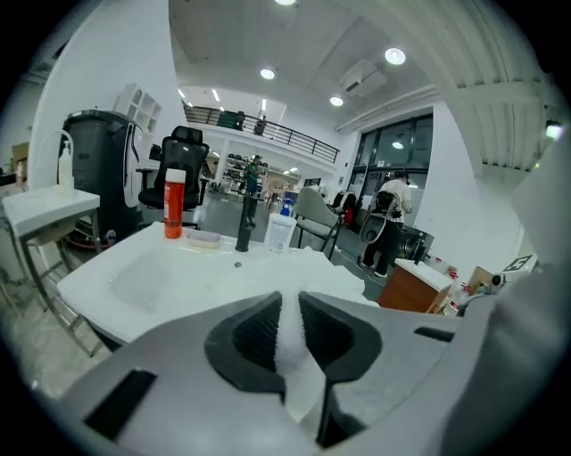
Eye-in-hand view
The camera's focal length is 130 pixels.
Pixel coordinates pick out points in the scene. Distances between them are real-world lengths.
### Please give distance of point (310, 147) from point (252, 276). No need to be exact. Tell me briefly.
Straight line: 6.9 m.

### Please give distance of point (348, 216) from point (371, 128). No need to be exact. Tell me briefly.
Straight line: 3.9 m.

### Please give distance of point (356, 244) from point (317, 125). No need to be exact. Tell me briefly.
Straight line: 6.0 m.

